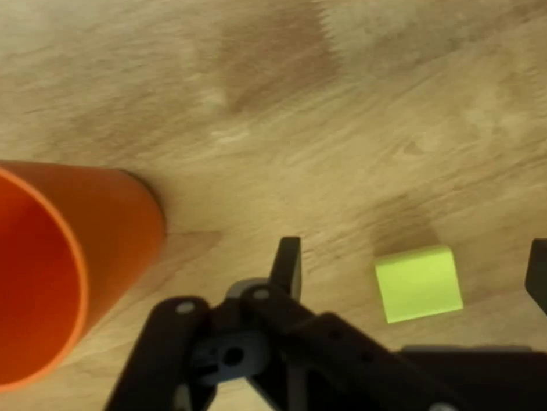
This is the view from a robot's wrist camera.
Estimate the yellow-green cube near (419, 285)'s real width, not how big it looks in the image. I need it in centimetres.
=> 3.4cm
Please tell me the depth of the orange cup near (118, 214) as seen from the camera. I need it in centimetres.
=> 16.5cm
